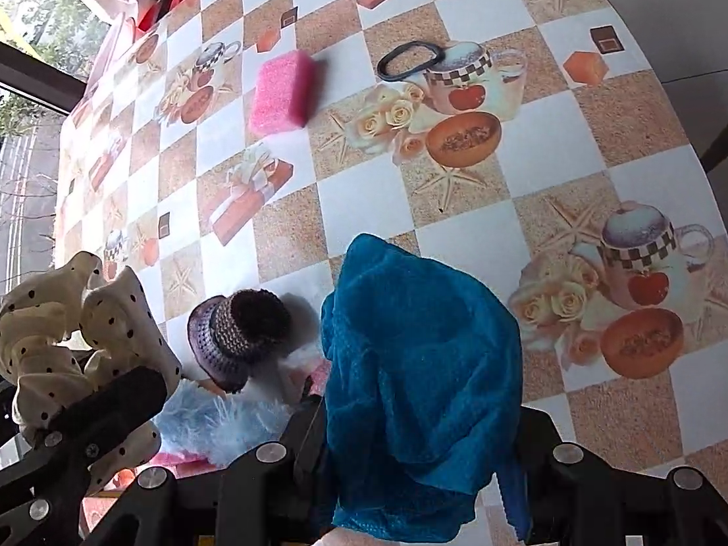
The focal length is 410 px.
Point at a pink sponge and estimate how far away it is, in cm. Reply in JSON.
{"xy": [282, 97], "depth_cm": 29.5}
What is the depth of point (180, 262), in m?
0.339
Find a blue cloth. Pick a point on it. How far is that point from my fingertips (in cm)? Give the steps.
Where the fingertips would meet: at (423, 383), depth ~ 12.9 cm
Blue cloth: at (420, 346), depth ~ 9.1 cm
Ahead = object depth - fingertip depth = 9.1 - 12.9 = -3.8 cm
Right of the fingertips ~ -0.1 cm
Down from the fingertips ~ -2.0 cm
Distance = sqrt(ahead**2 + right**2 + down**2) = sqrt((-3.8)**2 + (-0.1)**2 + (-2.0)**2) = 4.3 cm
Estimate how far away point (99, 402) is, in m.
0.096
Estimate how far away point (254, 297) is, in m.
0.265
